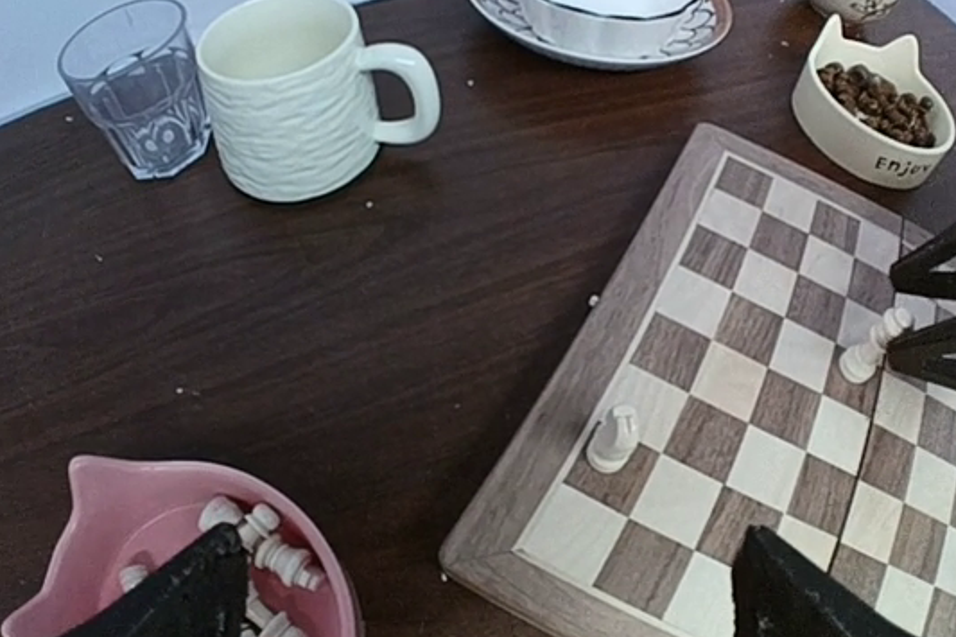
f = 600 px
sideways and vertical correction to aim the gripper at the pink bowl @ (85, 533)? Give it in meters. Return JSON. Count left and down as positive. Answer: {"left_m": 0.16, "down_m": 0.09}
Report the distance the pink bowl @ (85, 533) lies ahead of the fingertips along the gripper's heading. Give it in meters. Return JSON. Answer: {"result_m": 0.06}
